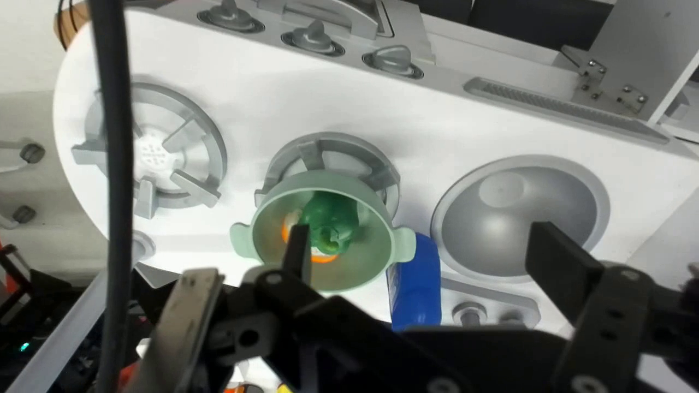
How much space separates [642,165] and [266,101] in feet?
1.07

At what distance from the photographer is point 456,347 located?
0.292 feet

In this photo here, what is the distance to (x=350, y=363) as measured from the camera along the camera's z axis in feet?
0.26

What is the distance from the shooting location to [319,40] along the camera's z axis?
342mm

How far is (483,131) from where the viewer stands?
0.34m

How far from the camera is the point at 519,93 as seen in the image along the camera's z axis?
0.37 metres

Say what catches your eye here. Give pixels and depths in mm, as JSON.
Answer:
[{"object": "pepper", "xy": [332, 218], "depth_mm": 299}, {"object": "bowl", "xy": [374, 245], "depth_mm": 362}, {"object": "counter", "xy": [235, 65], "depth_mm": 329}, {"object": "bottle", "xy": [414, 290], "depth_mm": 365}]

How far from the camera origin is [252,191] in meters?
0.41

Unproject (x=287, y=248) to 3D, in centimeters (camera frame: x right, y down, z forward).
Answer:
(-2.1, 1.7, 13.5)

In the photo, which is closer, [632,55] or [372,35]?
[372,35]

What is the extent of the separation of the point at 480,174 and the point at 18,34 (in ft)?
5.13

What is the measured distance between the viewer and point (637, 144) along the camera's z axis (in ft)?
1.10

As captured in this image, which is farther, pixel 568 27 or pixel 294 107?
pixel 568 27

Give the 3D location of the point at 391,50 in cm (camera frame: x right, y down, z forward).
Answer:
(3.7, -13.0, 35.3)

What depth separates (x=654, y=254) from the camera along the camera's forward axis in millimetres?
381

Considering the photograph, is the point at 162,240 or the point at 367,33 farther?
the point at 162,240

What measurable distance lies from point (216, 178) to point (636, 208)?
1.292 ft

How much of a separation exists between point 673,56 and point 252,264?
495 mm
